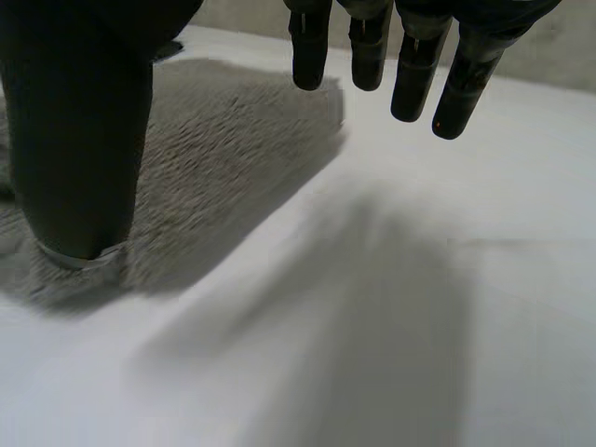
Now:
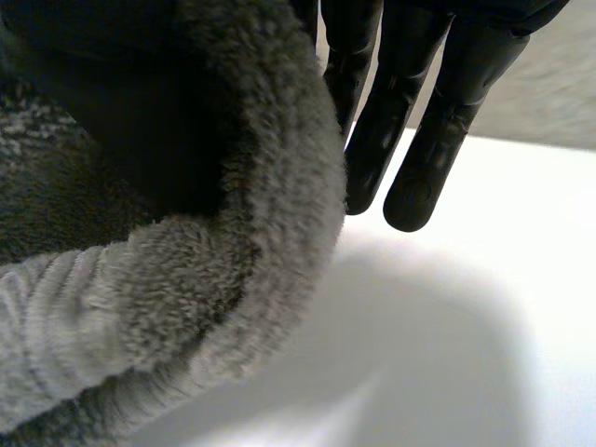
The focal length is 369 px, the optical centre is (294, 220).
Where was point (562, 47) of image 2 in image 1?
out of view
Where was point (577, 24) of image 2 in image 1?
out of view
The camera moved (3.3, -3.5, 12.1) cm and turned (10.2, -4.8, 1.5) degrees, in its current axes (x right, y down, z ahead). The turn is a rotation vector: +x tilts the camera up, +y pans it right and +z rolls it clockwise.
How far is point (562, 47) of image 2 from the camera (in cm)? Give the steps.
Match in image 1: out of view, so can't triangulate
Depth by eye ≈ 44.4 cm
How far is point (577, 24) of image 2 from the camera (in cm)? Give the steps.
Match in image 1: out of view, so can't triangulate
Depth by eye ≈ 43.0 cm
